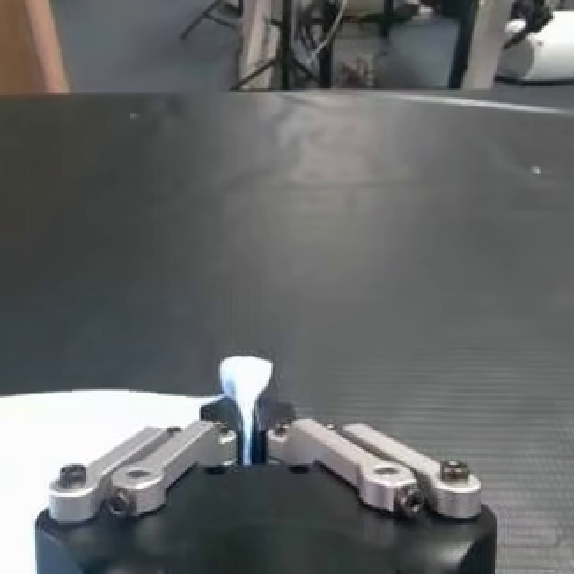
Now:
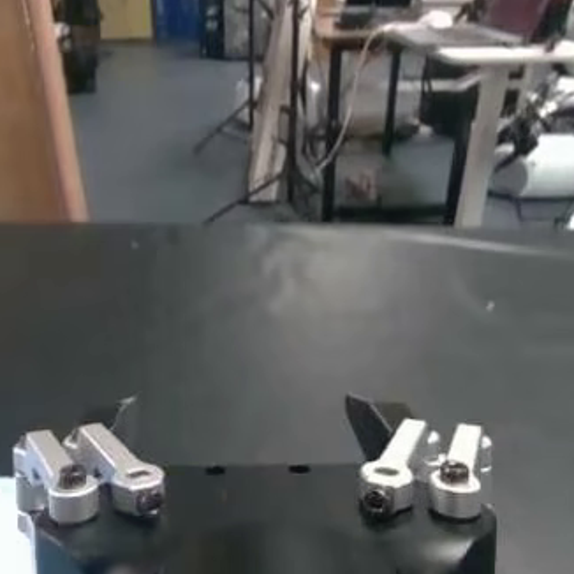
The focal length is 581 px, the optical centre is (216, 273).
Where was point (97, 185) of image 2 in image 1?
[80, 77]
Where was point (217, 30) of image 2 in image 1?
out of view
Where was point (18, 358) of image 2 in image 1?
[11, 239]
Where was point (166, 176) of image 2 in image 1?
[152, 66]
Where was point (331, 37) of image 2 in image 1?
out of view
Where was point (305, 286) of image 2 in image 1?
[325, 155]
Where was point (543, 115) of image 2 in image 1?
out of view
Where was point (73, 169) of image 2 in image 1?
[53, 55]
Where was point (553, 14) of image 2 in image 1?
out of view
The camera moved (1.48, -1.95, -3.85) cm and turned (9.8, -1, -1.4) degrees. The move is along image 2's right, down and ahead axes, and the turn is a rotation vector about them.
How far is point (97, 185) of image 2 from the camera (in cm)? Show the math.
Match in image 1: (80, 77)
Lens distortion: small
With the camera's turn undone = (80, 77) rotated by (-9.8, 1, 1.4) degrees = (99, 180)
Disparity in y = 180 - 185 = -5 px, too small to triangulate
Estimated depth: about 292.2 cm
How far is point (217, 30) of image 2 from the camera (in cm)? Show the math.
Match in image 1: out of view, so can't triangulate
Estimated depth: about 586.8 cm
